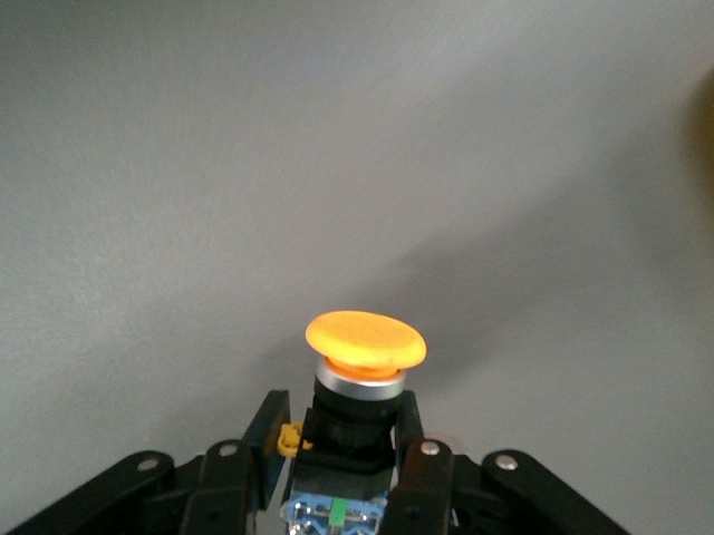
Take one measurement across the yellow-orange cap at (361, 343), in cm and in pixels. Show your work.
Physical span ≈ 4.0 cm
Opposite edges: (305, 332), (426, 356)
Apparent span = √((426 − 305)² + (356 − 332)²) = 123 px
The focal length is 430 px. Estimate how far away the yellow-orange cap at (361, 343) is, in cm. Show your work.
Depth = focal length × physical span / apparent span = 430 × 4.0 / 123 = 14.0 cm
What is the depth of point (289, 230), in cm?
21.1
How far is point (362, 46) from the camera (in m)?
0.195
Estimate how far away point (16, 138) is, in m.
0.195
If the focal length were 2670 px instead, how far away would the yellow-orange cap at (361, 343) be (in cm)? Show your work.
Depth = focal length × physical span / apparent span = 2670 × 4.0 / 123 = 86.8 cm
